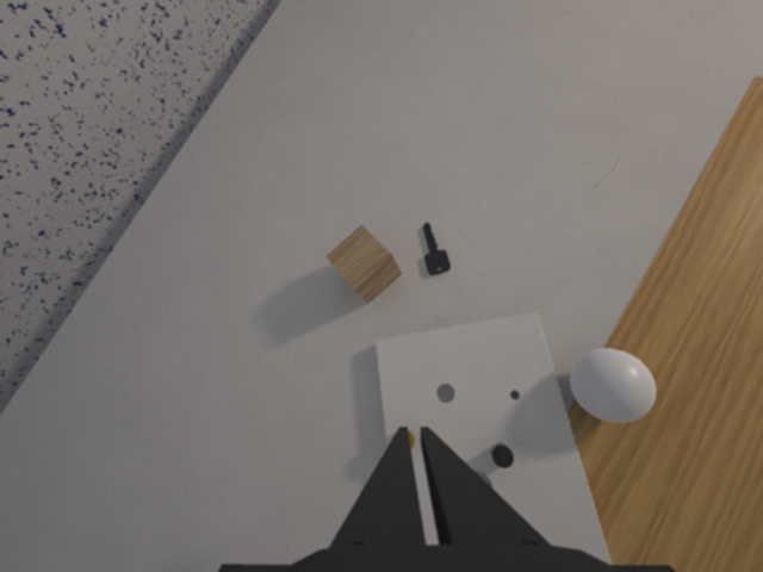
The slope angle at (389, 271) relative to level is 90 degrees.
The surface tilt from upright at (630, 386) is 81 degrees.
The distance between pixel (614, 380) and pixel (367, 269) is 15.5 centimeters.
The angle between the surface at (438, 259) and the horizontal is 0 degrees.
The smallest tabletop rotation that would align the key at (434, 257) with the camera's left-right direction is 79 degrees.
